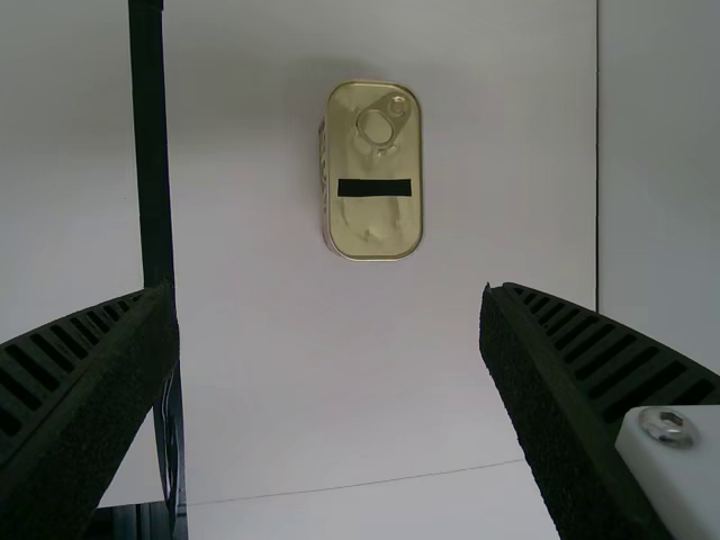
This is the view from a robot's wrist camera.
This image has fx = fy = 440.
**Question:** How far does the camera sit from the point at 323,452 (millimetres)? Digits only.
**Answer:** 298

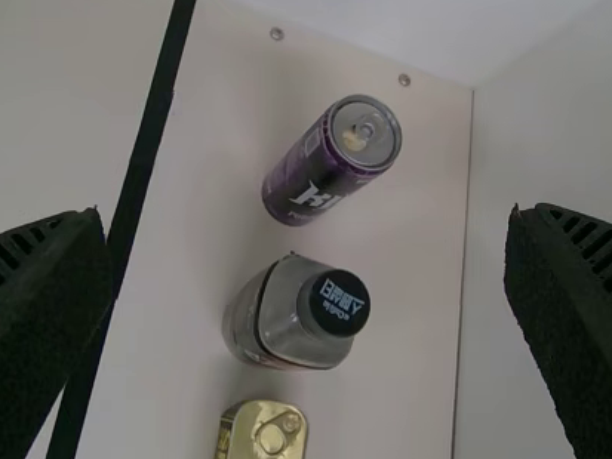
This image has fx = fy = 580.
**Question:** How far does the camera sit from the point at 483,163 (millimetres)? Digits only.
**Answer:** 568

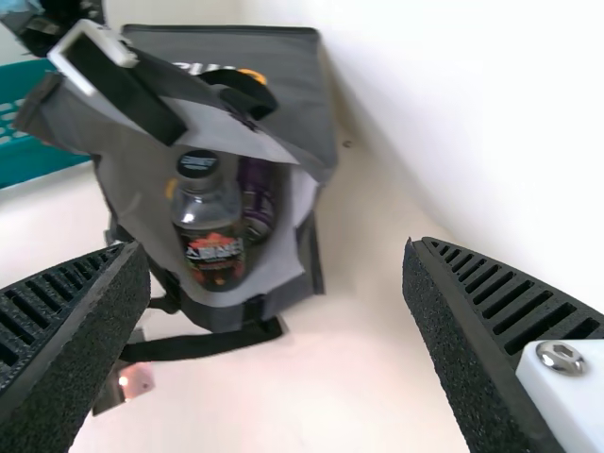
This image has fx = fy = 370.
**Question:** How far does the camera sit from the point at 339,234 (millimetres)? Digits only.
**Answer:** 469

